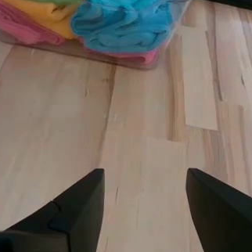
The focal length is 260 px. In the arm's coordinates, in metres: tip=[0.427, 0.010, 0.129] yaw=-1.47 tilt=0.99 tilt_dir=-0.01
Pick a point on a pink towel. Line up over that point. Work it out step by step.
Pink towel: at (22, 27)
Where the gripper would land: (111, 247)
Gap right in the image ≈ -0.123 m
Gap up in the image ≈ 0.241 m
Image right, in the arm's axes = (cos(yaw), sin(yaw)) = (cos(-1.47), sin(-1.47)) = (0.101, -0.995)
Image up, in the arm's axes = (-sin(yaw), cos(yaw)) = (0.995, 0.101)
Move = gap right × image right + gap up × image up = -0.123 × (0.101, -0.995) + 0.241 × (0.995, 0.101) = (0.227, 0.147) m
Target = tip + move = (0.427, 0.010) + (0.227, 0.147) = (0.654, 0.157) m
Length of the move = √(0.227² + 0.147²) = 0.270 m
Lined up before moving (within 0.02 m)? 0.270 ≥ 0.02, so no
